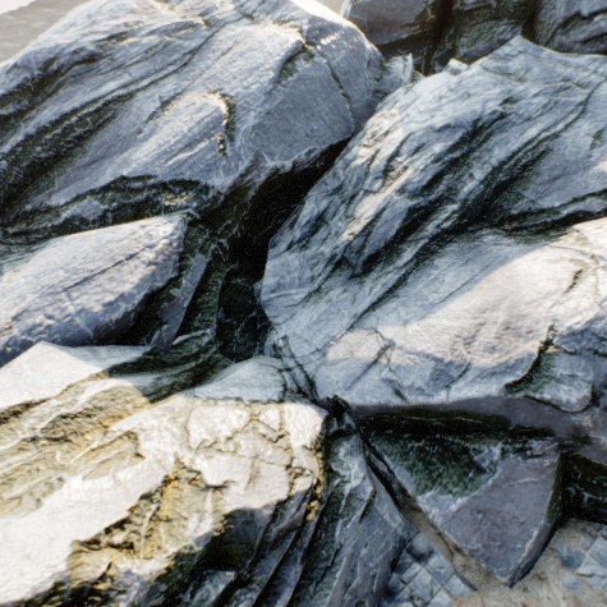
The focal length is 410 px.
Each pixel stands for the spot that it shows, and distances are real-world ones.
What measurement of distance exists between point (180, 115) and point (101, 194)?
2106mm

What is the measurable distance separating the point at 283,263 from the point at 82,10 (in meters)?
10.7

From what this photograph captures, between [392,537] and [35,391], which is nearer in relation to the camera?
[35,391]

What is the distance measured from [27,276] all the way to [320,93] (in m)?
5.71

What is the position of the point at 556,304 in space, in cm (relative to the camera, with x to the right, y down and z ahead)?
(246, 0, 397)

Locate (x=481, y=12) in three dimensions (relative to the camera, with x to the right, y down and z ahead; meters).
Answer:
(4.38, -7.19, 9.43)

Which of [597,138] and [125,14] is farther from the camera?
[125,14]

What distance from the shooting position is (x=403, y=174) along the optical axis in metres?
5.95

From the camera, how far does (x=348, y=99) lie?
747 cm

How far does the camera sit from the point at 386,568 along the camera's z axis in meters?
4.64

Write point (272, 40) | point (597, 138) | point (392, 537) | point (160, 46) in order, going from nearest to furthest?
1. point (392, 537)
2. point (597, 138)
3. point (272, 40)
4. point (160, 46)

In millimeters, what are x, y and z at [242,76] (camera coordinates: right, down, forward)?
(-1149, -4294, 7335)

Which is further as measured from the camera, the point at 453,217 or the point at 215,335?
the point at 215,335

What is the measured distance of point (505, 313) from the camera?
164 inches

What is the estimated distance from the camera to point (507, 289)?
4.35 m

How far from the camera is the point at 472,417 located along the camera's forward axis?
157 inches

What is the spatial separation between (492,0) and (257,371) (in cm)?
1010

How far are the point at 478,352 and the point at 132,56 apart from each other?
379 inches

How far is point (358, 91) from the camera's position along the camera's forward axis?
25.0 ft

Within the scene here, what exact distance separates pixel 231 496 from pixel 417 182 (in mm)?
4495

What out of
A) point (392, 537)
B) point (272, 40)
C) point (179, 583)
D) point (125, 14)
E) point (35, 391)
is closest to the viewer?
point (179, 583)

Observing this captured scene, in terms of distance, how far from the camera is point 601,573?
4.13 m

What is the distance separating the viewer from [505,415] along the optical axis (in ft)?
12.7
